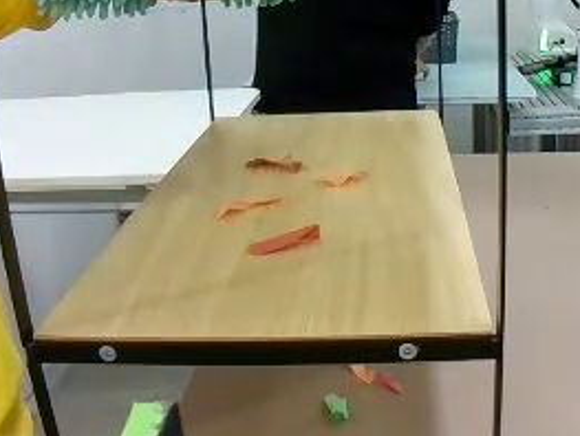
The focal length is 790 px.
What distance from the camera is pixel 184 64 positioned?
3.593 m

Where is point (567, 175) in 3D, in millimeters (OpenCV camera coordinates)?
(352, -54, 967)

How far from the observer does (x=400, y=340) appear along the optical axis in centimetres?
31.5

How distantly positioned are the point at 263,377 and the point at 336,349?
0.943 feet

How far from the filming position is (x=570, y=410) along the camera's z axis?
0.509 meters

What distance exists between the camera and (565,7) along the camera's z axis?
2.620m

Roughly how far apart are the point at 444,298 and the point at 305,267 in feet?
0.249

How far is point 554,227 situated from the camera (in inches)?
31.94

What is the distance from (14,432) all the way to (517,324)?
1.399 ft

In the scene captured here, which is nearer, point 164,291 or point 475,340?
point 475,340

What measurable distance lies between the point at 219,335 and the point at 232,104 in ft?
3.969

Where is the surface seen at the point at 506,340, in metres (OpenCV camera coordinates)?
(0.170, 0.098, 0.608)

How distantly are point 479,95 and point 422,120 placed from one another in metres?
1.318

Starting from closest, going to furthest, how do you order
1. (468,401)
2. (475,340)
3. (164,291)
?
(475,340), (164,291), (468,401)

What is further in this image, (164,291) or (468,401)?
(468,401)

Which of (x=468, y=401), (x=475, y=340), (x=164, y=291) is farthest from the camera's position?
(x=468, y=401)

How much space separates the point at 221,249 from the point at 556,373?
0.288 metres

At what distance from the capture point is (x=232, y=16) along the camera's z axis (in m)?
3.492

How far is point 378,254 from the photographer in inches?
15.48

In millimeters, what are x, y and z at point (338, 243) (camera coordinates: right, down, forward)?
(25, 13, 410)

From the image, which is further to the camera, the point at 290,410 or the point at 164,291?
the point at 290,410

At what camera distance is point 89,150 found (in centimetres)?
127.6

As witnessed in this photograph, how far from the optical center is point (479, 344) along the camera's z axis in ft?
1.026
